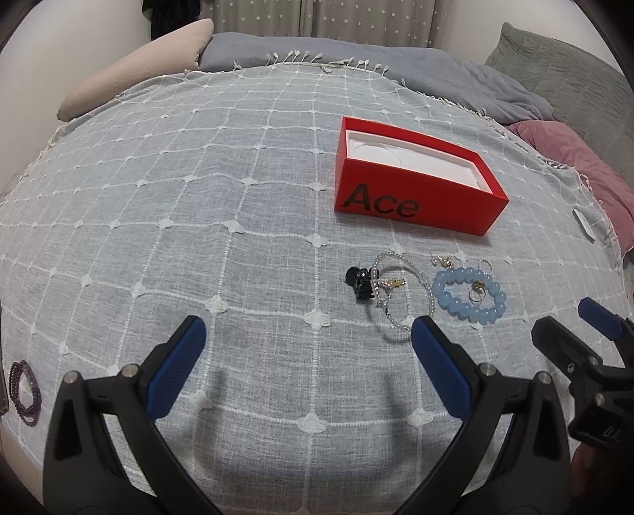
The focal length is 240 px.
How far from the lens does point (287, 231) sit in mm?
205

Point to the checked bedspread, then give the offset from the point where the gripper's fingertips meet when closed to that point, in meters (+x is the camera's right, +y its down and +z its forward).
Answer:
(198, 198), offset (-0.107, -0.086, 0.093)

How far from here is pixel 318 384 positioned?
5.22 inches

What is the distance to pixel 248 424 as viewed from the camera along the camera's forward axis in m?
0.114

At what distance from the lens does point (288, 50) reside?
56.8 centimetres

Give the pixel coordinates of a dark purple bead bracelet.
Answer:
[26,392]

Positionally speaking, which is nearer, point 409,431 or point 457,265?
point 409,431

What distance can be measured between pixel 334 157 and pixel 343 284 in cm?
17.2

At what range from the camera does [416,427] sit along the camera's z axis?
0.114 metres

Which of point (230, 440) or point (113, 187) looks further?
point (113, 187)

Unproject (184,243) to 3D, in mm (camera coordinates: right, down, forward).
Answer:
(-104, -6, 189)

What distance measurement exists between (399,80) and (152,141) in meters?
0.682

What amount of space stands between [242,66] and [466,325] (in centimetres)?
82.2

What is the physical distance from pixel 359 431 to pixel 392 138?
0.274 metres

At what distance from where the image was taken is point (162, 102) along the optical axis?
0.418m

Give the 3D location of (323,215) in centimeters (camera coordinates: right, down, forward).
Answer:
(1.5, -3.2, 22.2)

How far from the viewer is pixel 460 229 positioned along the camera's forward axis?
0.221 meters

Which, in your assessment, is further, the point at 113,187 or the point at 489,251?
the point at 113,187

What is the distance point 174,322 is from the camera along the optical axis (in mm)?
149
